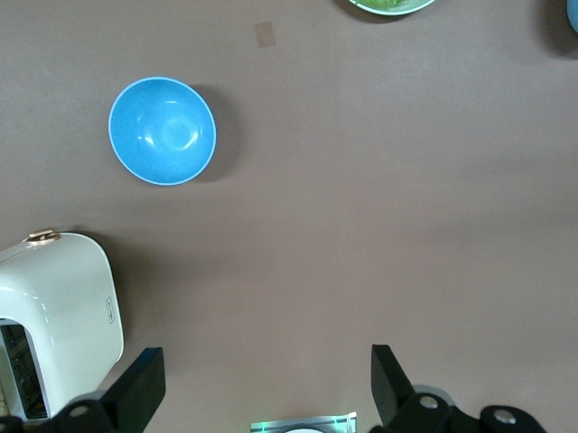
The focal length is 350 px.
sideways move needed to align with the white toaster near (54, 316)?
left: 268 mm
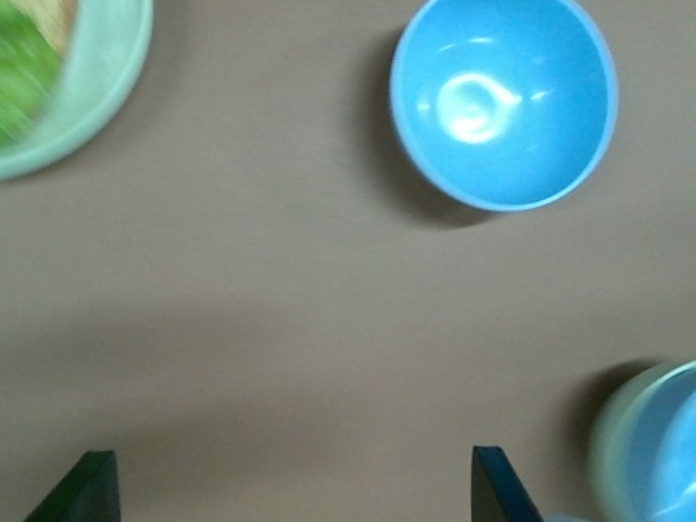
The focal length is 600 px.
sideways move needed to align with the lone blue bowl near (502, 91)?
right: 116 mm
